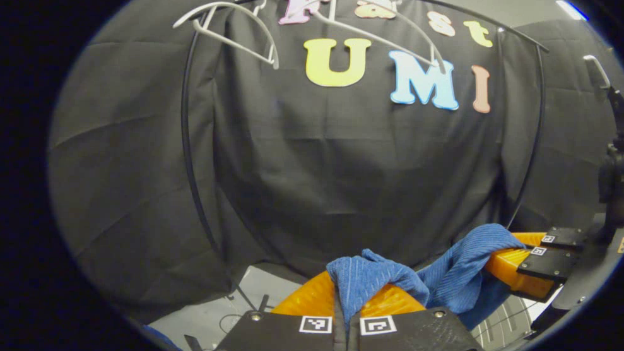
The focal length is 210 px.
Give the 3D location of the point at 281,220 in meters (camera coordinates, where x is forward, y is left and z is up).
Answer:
(0.903, 0.143, -0.232)

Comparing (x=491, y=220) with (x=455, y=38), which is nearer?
(x=455, y=38)

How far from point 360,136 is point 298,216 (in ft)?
1.543

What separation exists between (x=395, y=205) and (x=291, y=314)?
0.796 meters

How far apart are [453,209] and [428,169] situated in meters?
0.284

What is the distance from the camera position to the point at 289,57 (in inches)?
29.10

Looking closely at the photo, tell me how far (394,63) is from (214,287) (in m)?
1.550

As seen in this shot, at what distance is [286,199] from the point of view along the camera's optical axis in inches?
34.04

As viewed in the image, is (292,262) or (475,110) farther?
(292,262)

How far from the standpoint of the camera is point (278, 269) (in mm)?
1032

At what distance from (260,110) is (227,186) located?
1.483ft

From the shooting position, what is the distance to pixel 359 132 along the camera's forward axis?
75.5 cm

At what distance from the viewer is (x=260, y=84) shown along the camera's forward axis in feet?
2.647

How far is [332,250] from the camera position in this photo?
89.2cm

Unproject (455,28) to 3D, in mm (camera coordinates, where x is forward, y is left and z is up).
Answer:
(540, -683, 849)

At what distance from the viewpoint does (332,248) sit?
886mm

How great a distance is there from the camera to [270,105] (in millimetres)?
815

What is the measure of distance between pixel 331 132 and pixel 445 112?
1.636 ft

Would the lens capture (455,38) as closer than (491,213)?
Yes

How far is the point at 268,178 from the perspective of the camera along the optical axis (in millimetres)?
875

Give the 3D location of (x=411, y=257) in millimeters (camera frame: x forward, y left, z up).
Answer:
(856, -487, -489)
